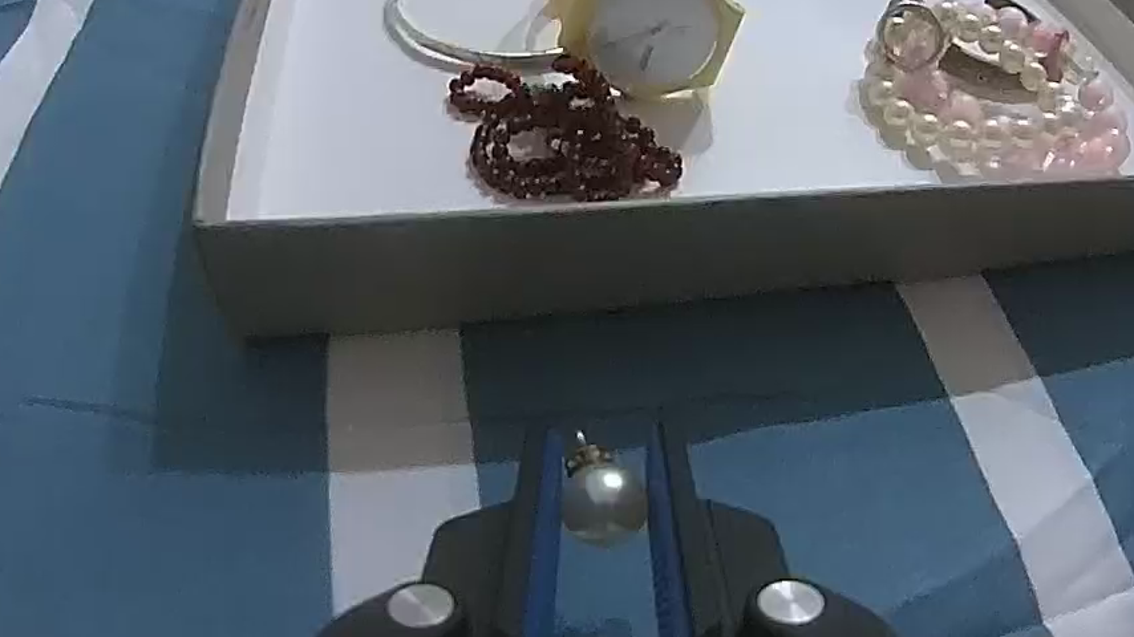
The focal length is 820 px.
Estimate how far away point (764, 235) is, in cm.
15.8
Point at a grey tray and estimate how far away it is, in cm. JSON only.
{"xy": [741, 264], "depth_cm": 16.5}
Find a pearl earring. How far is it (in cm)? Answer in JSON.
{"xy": [604, 503], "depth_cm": 10.9}
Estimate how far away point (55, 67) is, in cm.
21.5
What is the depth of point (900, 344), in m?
0.173
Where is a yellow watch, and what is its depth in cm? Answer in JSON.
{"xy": [648, 23], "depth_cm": 20.4}
